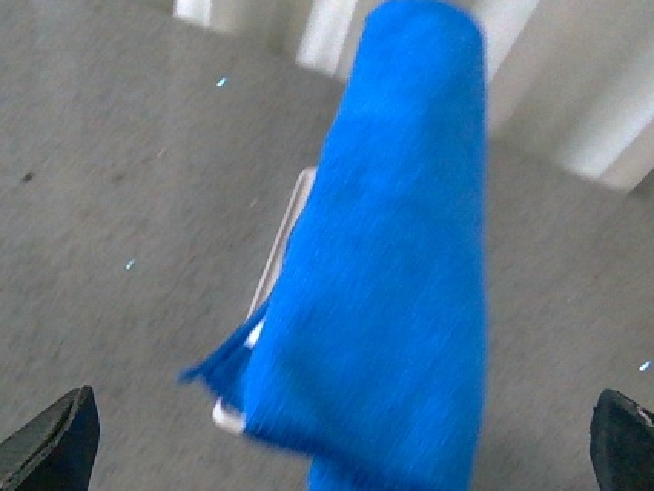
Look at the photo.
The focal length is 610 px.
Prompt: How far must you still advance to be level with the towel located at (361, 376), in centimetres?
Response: 14.3

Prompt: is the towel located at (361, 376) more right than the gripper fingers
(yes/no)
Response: Yes

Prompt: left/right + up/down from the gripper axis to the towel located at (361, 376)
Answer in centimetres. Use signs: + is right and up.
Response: (2.7, -10.6)

